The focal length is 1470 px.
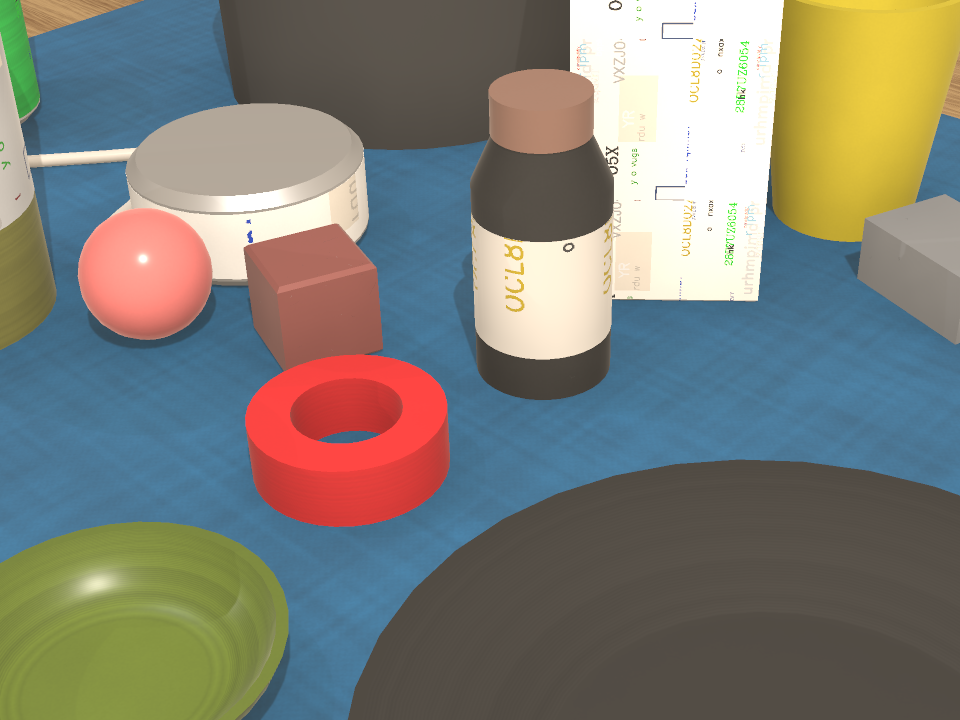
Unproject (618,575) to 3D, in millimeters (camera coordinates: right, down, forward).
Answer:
(35, 54, 368)

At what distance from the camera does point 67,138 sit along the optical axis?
62.2cm

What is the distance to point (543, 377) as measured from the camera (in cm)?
44.6

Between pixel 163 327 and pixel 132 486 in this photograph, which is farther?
pixel 163 327

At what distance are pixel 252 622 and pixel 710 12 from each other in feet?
0.737

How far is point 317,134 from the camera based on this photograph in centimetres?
53.4

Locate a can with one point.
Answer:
(252, 177)

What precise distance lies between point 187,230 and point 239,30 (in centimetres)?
16.8

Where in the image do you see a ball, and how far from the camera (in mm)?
(145, 273), 459 mm

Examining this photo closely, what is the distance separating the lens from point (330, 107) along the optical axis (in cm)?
59.8

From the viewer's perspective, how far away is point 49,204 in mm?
571

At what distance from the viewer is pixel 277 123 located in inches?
21.39

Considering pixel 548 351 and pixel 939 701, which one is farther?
pixel 548 351

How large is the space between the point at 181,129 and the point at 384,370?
0.530 feet

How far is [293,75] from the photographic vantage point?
0.598 m

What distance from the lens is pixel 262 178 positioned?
505 millimetres

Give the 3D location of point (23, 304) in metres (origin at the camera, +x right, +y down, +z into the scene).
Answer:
(-0.151, -0.018, 0.486)

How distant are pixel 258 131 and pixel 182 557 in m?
0.211

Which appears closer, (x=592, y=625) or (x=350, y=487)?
(x=592, y=625)
